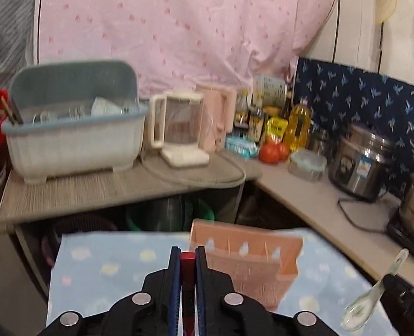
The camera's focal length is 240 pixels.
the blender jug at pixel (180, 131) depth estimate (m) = 0.761
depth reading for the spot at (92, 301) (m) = 0.330
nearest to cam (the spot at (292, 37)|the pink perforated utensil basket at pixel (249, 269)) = pink perforated utensil basket at pixel (249, 269)
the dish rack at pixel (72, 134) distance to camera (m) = 0.513
